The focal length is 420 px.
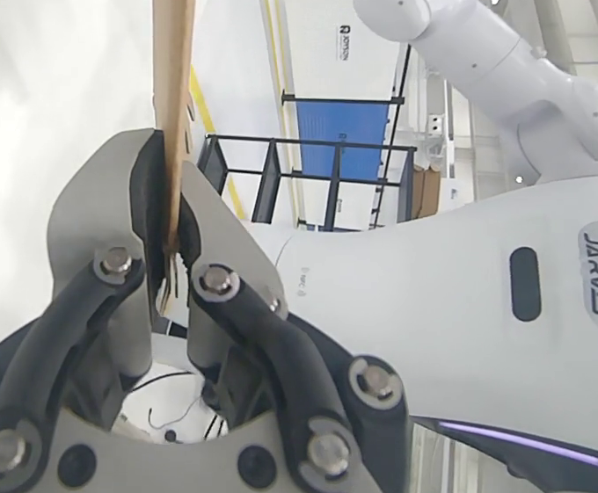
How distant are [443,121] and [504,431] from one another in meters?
4.608

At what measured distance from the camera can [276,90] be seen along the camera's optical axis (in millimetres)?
3817

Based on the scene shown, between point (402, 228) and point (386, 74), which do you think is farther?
point (386, 74)

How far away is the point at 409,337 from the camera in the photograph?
491 millimetres

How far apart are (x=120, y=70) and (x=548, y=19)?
19.253ft

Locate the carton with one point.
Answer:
[172,5]

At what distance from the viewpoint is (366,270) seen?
1.764ft

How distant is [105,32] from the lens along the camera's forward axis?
361 mm

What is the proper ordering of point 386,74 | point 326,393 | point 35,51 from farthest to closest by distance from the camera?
point 386,74 → point 35,51 → point 326,393

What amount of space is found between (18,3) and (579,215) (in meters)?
0.509

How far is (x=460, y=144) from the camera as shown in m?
4.809

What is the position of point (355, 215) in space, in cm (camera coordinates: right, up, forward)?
(52.6, 30.2, 433.3)

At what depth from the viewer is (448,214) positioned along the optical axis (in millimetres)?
543

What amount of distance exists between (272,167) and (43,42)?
6.363 ft

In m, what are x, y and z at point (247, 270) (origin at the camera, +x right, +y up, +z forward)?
(-0.011, -0.005, 0.096)

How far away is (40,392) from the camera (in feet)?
0.203

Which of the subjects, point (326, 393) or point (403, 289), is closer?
point (326, 393)

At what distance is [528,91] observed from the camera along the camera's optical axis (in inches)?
21.38
